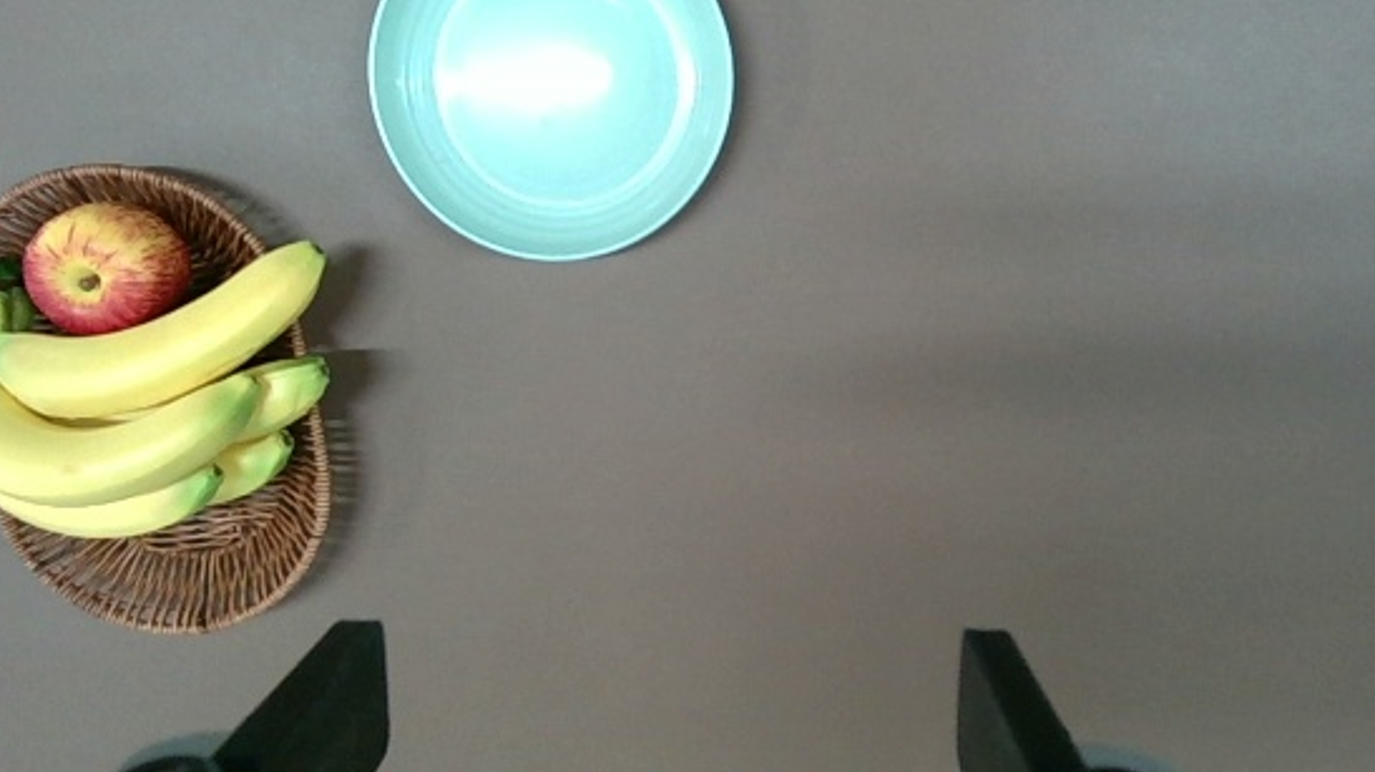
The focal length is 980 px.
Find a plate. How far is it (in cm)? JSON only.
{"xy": [546, 64], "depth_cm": 54.4}
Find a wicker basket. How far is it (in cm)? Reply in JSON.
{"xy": [212, 569], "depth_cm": 59.7}
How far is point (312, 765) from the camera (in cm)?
12.3
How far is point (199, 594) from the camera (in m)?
0.592
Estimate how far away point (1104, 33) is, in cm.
54.5
